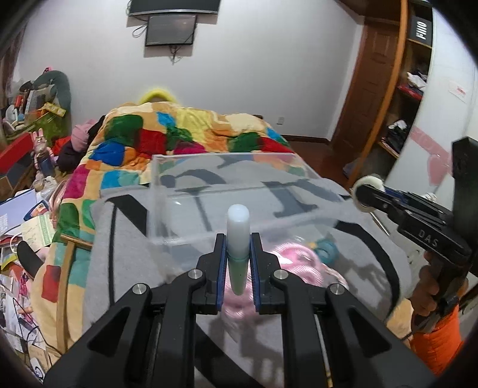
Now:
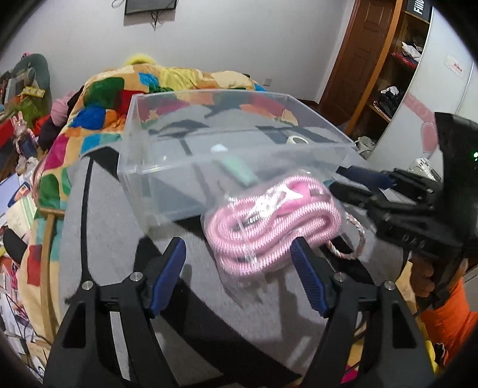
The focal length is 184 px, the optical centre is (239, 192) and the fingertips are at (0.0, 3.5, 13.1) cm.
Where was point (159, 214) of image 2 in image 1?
[176, 267]
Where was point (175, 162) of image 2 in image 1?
[193, 236]
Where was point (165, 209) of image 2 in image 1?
[181, 263]
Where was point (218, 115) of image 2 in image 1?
[230, 166]
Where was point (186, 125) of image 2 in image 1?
[201, 175]
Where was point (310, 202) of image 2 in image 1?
[297, 267]
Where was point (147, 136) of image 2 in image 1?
[165, 190]
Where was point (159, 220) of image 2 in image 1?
[175, 270]
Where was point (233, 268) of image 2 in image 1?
[230, 312]
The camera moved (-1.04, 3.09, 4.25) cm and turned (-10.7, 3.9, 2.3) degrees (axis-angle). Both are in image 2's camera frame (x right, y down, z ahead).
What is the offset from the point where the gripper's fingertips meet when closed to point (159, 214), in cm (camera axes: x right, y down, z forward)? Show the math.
Same point in image 1: (176, 267)
Lens distortion: too large to triangulate
Estimated depth ≈ 14.9 cm
Right of the camera ≈ -6.9 cm
Down from the camera ≈ 1.9 cm
From the fingertips = (right, down, depth) - fingertips = (-6.9, 1.9, 14.9) - (0.0, 3.5, 13.1) = (-6.9, -1.6, 1.8) cm
Would the fingertips close on that exact spot? no
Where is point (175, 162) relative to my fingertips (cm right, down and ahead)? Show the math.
Same point in image 1: (193, 236)
Lens distortion: too large to triangulate
Estimated depth ≈ 11.6 cm
Right of the camera ≈ -4.2 cm
Down from the camera ≈ -2.0 cm
From the fingertips = (right, down, depth) - fingertips = (-4.2, -2.0, 11.6) - (0.0, 3.5, 13.1) = (-4.2, -5.5, -1.5) cm
Would the fingertips close on that exact spot? no
